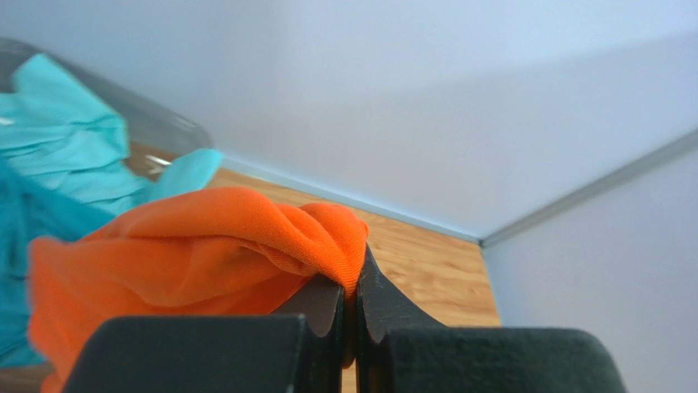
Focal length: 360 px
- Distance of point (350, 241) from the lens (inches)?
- 4.4 in
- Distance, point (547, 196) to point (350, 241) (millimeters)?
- 933 mm
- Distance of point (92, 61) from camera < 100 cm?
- Yes
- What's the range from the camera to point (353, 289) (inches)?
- 3.7 in
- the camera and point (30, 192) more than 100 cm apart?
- No
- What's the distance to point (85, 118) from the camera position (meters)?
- 0.543 m
